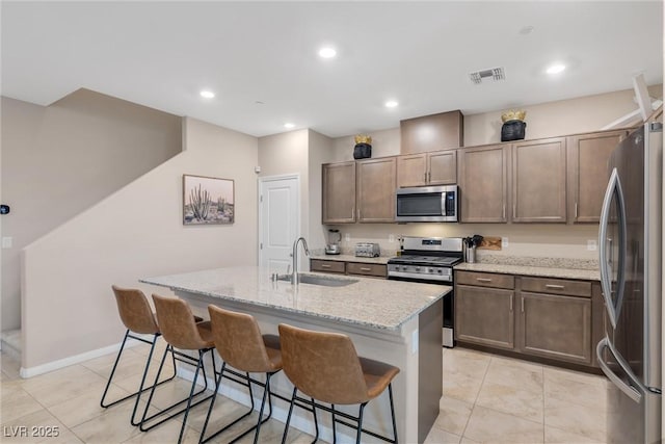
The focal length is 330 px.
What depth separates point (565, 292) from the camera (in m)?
3.07

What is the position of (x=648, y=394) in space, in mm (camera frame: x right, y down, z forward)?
(1307, 712, 1356)

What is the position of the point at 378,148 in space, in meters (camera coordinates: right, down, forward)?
(0.69, -1.11, 4.93)

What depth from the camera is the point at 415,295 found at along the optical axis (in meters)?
2.09

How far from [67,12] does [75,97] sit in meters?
2.33

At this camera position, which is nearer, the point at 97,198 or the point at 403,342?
the point at 403,342

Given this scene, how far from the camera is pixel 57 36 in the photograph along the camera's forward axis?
240 cm

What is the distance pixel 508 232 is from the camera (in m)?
3.92

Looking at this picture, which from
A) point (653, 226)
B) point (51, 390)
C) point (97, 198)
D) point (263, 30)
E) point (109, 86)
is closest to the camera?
point (653, 226)

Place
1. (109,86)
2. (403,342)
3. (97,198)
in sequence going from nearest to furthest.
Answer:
(403,342), (109,86), (97,198)

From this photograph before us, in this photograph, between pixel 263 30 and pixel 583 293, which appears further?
pixel 583 293

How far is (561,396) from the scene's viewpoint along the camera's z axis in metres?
2.64

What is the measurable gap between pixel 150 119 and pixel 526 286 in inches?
205

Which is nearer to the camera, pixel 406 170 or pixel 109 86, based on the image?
pixel 109 86

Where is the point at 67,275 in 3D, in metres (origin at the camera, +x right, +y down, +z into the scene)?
(-2.64, 0.53, 3.27)

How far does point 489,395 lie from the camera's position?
105 inches

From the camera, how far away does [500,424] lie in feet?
7.48

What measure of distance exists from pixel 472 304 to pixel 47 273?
4.26 m

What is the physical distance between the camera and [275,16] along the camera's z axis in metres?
2.18

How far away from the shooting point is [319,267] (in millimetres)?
4652

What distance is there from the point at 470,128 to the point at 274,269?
3.00 meters

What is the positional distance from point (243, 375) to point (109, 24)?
264cm

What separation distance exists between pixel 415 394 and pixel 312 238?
3.10m
